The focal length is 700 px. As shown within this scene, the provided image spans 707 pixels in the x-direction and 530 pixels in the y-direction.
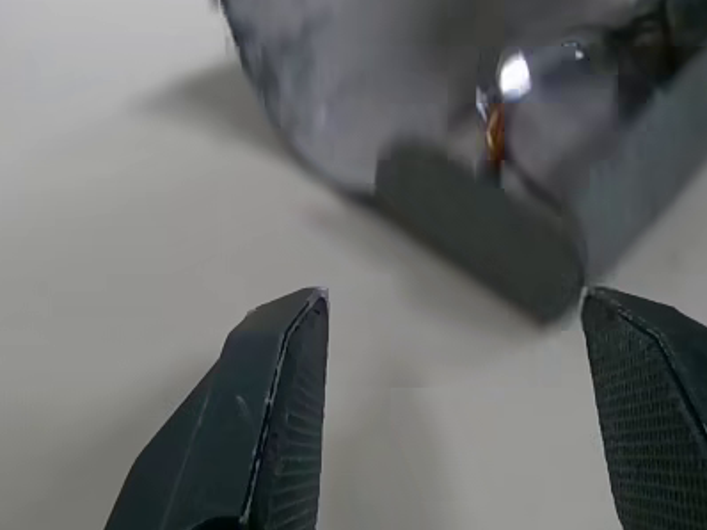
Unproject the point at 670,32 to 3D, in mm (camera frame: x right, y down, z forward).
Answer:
(92, -68, 197)

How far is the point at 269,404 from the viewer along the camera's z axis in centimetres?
7.1

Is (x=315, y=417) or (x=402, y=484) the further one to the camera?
(x=402, y=484)

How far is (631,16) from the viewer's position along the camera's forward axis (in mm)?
214

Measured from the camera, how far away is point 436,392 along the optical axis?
141 millimetres

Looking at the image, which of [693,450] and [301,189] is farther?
[301,189]

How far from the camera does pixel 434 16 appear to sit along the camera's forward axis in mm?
214

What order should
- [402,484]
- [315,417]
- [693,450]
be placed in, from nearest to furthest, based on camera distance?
[693,450], [315,417], [402,484]

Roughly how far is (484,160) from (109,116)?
0.10 metres

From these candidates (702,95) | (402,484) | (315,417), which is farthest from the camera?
(702,95)

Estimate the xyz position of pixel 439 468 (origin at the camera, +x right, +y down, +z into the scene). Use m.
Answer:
(0.016, 0.037, 0.127)

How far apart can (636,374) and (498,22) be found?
0.18 meters

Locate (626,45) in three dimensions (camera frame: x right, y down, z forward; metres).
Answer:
(0.082, -0.066, 0.206)

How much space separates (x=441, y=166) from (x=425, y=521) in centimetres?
7.4

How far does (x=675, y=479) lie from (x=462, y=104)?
15.2 cm

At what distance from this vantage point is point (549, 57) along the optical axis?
0.661 feet

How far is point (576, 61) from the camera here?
0.663ft

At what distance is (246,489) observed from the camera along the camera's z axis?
6.2cm

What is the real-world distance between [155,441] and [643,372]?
0.175 feet

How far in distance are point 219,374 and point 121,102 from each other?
147 mm

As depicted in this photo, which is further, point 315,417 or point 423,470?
point 423,470

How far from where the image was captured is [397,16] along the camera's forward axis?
8.12 inches

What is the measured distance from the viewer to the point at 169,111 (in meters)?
0.20
